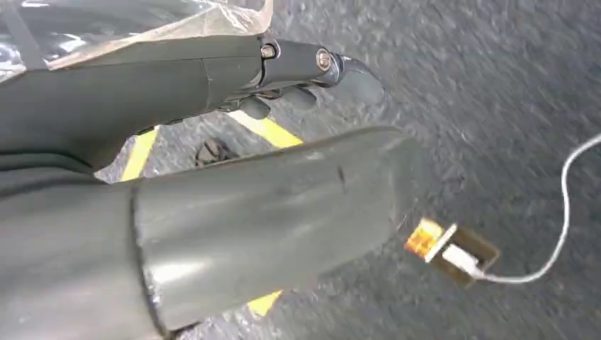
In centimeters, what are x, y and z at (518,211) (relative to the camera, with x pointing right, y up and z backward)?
(42.7, -8.0, -60.4)

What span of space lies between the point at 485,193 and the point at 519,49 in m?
0.27

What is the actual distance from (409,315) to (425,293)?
0.07 meters

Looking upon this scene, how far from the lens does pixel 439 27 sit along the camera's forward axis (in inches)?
22.02

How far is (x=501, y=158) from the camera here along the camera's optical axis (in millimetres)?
588

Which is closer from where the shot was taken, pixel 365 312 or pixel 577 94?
pixel 577 94

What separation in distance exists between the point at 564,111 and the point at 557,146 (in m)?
0.06

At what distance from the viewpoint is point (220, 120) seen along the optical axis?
71.6cm

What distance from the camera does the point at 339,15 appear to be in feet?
1.95

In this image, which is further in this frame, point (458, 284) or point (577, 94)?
point (458, 284)

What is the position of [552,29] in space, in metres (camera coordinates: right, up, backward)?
(0.427, 0.247, -0.520)

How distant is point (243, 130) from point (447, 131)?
439 mm

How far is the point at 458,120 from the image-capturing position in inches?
23.26

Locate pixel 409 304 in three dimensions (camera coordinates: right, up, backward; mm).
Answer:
(244, -315, -713)

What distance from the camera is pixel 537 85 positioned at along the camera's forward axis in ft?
1.79

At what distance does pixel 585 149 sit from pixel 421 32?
14.51 inches

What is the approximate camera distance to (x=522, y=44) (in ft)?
1.76

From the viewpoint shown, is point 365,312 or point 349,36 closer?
point 349,36

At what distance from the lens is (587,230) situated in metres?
0.58

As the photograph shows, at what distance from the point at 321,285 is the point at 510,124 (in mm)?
546

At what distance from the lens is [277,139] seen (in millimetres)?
690
